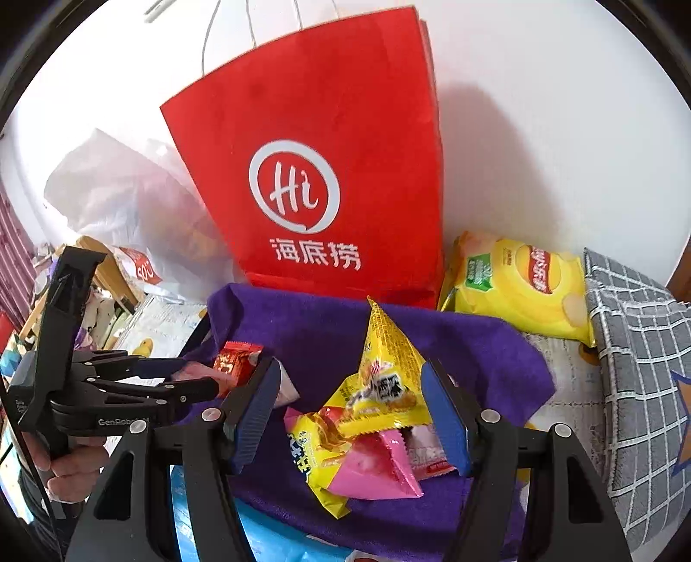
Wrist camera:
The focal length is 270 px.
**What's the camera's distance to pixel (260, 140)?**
approx. 16.7 centimetres

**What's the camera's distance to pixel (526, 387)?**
approx. 17.9 centimetres

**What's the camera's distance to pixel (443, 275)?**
approx. 26.5 centimetres

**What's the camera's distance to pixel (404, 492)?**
approx. 13.6 centimetres

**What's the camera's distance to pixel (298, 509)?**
approx. 15.8 centimetres

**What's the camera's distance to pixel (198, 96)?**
approx. 14.1 centimetres

